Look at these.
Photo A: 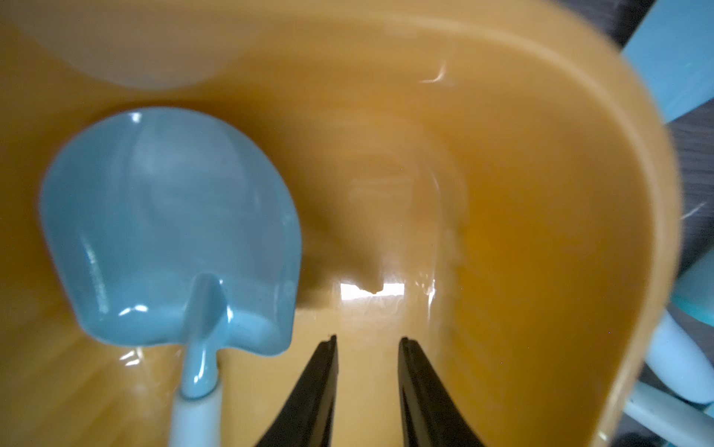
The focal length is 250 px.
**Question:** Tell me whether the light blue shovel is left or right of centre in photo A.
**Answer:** left

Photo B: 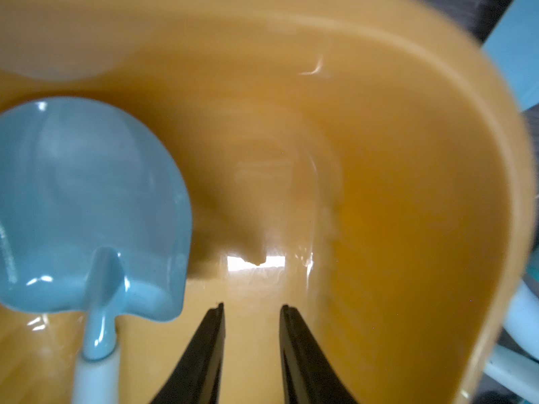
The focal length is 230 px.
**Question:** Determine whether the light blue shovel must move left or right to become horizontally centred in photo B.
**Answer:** right

